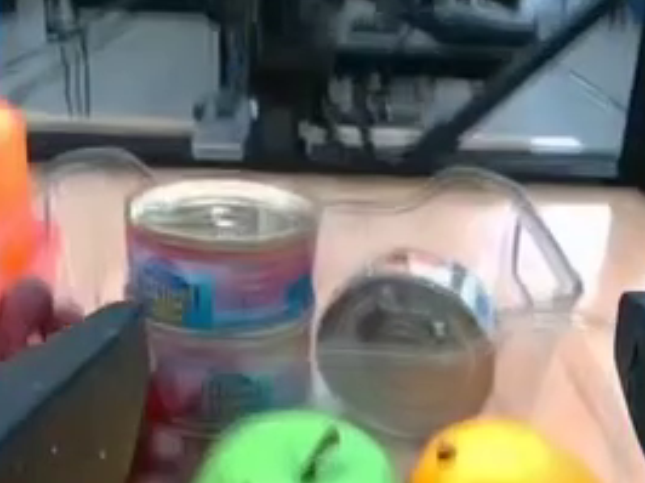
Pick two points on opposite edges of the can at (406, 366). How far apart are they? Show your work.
Real span ≈ 9.2 cm
Edge pixels: (406, 251), (406, 435)
Span in pixels = 435 − 251 = 184 px
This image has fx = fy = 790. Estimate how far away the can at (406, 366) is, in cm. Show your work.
Depth = focal length × real span ÷ span in pixels = 790 × 9.2 ÷ 184 = 39.5 cm
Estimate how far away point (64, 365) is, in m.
0.082
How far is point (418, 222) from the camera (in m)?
0.671
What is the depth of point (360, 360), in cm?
38.6
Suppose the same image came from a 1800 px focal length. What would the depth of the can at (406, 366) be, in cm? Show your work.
Depth = focal length × real span ÷ span in pixels = 1800 × 9.2 ÷ 184 = 90.0 cm
